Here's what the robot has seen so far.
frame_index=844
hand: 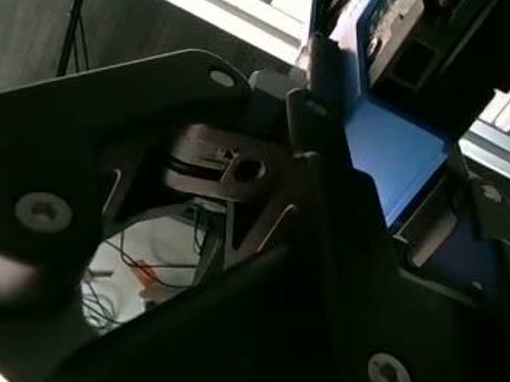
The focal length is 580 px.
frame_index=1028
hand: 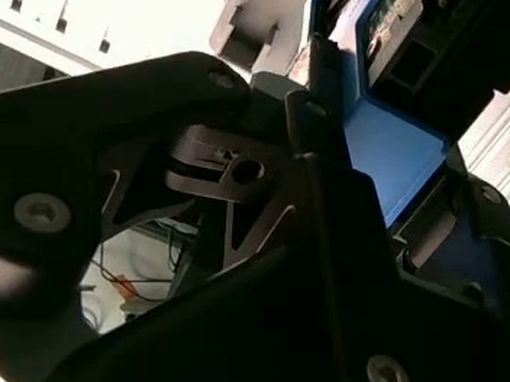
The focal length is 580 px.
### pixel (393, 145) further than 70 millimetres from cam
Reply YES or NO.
YES.

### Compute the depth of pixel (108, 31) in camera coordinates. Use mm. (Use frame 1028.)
Approx. 513 millimetres.

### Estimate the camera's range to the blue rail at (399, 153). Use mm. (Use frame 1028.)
Approx. 126 millimetres.

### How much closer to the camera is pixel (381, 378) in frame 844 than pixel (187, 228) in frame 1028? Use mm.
1333 millimetres.

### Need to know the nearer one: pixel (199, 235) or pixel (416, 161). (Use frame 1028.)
Pixel (416, 161).

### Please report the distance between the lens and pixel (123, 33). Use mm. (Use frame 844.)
Approx. 1306 millimetres.

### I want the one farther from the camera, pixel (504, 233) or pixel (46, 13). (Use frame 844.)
Pixel (46, 13).

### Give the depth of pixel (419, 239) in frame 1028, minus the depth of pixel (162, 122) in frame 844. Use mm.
30 millimetres.

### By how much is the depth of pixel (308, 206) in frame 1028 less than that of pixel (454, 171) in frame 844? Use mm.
36 millimetres.

